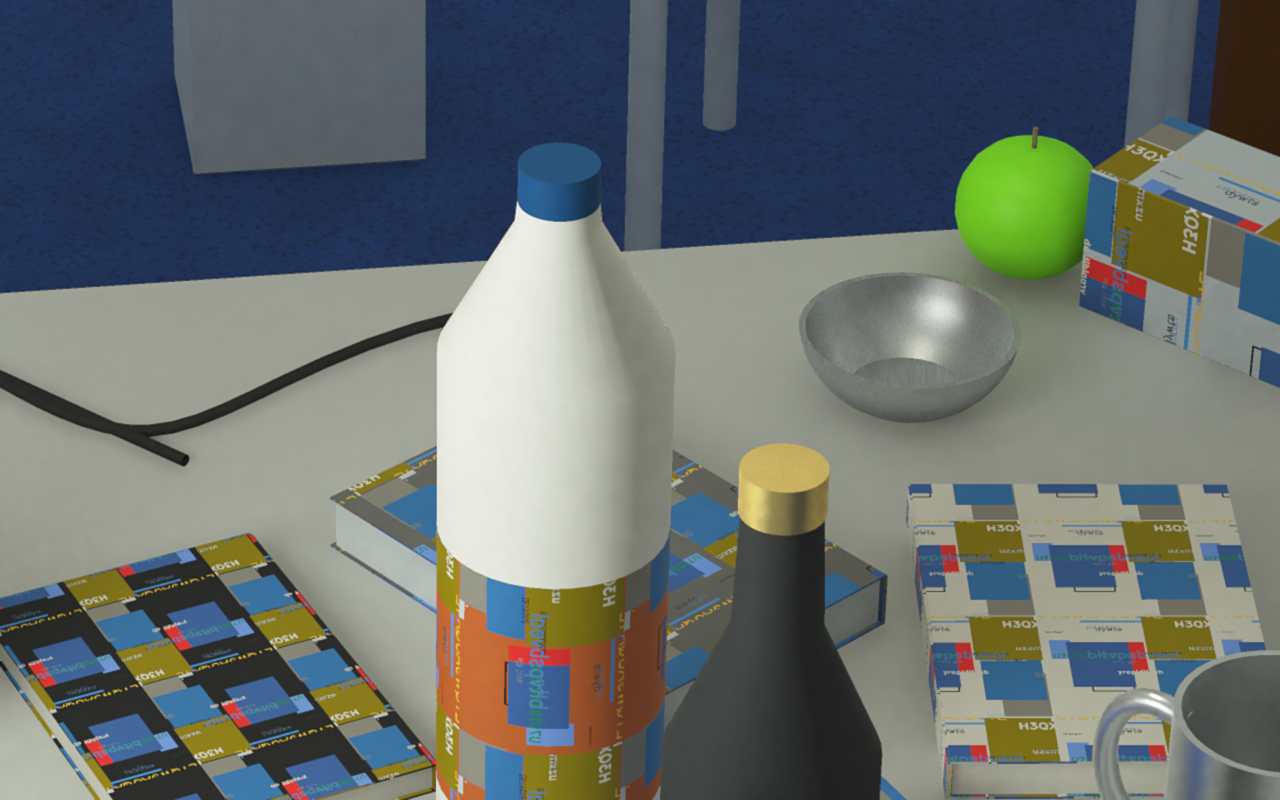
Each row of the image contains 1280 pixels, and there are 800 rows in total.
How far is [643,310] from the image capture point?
1.896m

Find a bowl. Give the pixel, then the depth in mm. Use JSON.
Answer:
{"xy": [909, 344], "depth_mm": 2350}

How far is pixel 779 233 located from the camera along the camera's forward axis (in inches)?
167.16

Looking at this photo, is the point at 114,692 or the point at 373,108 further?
the point at 373,108

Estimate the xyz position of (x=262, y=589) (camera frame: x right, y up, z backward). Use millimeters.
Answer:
(-157, -79, -2162)

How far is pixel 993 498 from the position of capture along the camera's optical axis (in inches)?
87.59

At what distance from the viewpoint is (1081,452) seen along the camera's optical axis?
2.291m

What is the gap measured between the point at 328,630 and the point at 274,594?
3.5 centimetres

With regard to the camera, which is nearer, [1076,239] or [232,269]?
[1076,239]

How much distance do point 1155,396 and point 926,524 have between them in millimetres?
175

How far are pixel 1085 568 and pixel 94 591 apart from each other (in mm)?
415

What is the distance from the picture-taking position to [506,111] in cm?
440.8

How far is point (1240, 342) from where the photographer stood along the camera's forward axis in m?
2.343

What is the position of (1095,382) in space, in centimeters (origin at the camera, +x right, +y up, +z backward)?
(20.6, 0.8, -234.1)

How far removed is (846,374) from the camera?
2276mm

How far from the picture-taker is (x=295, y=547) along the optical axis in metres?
2.214

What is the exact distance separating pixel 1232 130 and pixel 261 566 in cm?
225.8
